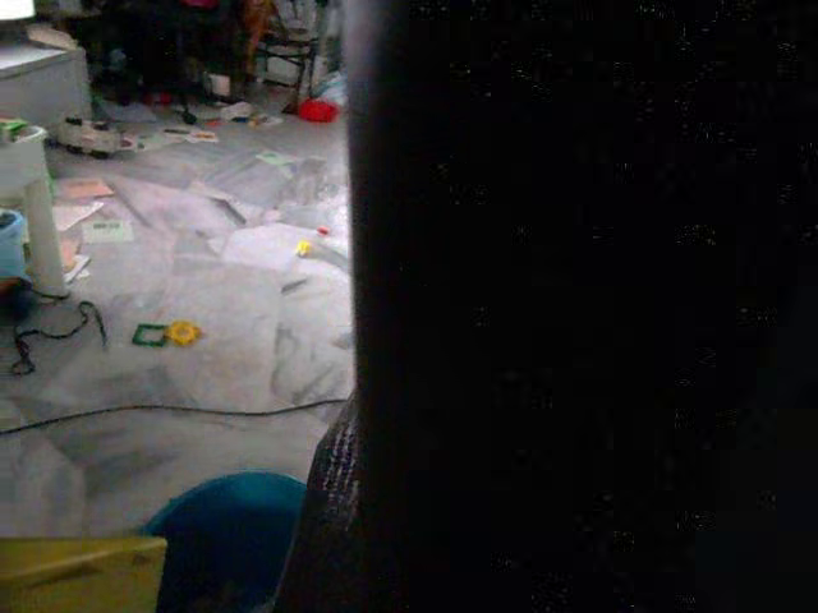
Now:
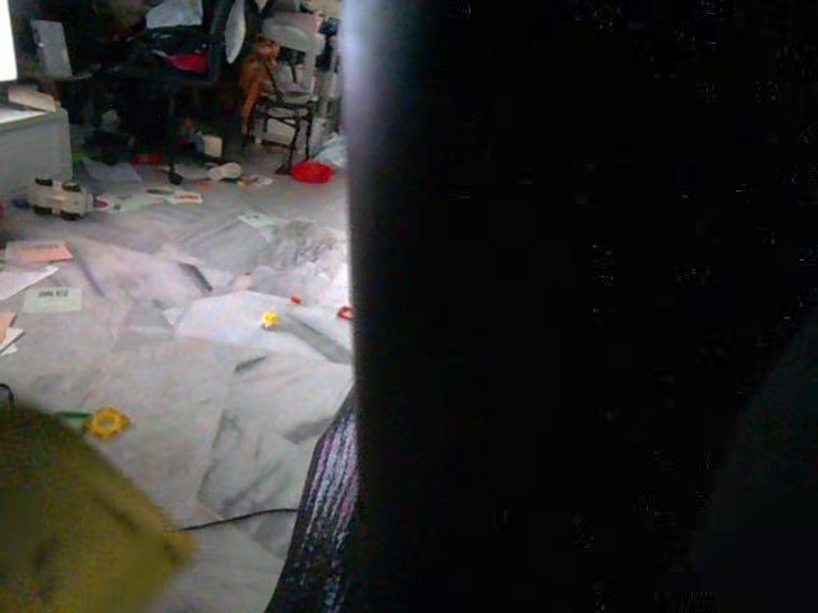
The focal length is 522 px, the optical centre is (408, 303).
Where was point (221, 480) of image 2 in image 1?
[287, 378]
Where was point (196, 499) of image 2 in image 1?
[270, 392]
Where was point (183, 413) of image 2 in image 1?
[244, 325]
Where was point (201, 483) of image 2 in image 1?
[271, 380]
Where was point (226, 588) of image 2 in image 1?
[308, 455]
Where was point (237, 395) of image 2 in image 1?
[287, 311]
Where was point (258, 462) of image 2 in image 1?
[316, 364]
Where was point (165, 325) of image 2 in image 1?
[212, 252]
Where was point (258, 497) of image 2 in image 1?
[321, 390]
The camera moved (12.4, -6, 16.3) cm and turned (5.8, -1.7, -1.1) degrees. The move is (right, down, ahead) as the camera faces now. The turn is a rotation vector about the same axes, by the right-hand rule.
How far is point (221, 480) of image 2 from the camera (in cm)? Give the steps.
Same point in image 1: (287, 378)
Lens distortion: small
Corrected for the turn = (287, 378) rotated by (-5.8, 1.7, 1.1) degrees = (299, 430)
Disparity in x = 299 - 221 = 78 px
Pixels from centre = 299 - 408 = -109 px
Depth = (focal length * move right - pixels from centre * move ahead) / disparity = (522 * 12.4 - (-109) * 16.3) / 78 = (6472.8 - (-1776.7)) / 78 = 8249.5 / 78 = 105.8 cm
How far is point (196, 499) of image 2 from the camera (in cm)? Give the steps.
Same point in image 1: (270, 392)
Lens distortion: small
Corrected for the turn = (270, 392) rotated by (-5.8, 1.7, 1.1) degrees = (281, 444)
Disparity in x = 281 - 196 = 85 px
Pixels from centre = 281 - 408 = -127 px
Depth = (focal length * move right - pixels from centre * move ahead) / disparity = (522 * 12.4 - (-127) * 16.3) / 85 = (6472.8 - (-2070.1)) / 85 = 8542.9 / 85 = 100.5 cm
